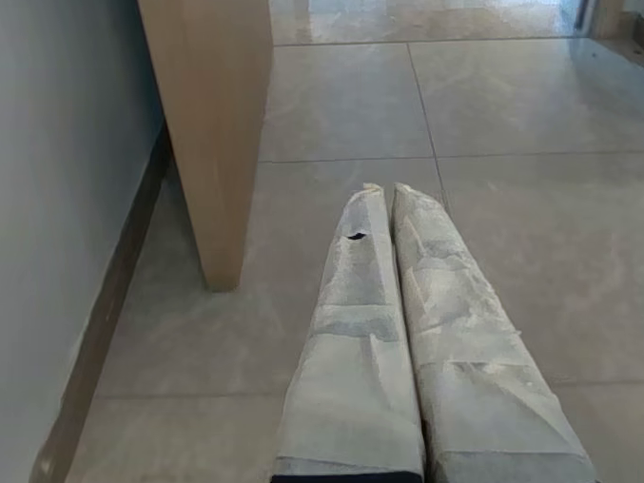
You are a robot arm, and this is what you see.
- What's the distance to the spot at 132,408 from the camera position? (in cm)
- 92 cm from the camera.
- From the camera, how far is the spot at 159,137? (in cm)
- 137 cm, roughly.
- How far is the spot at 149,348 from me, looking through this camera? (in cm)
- It's about 101 cm away.
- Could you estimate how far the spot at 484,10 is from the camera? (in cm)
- Maybe 203 cm.
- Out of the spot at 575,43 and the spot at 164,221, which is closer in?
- That's the spot at 164,221.
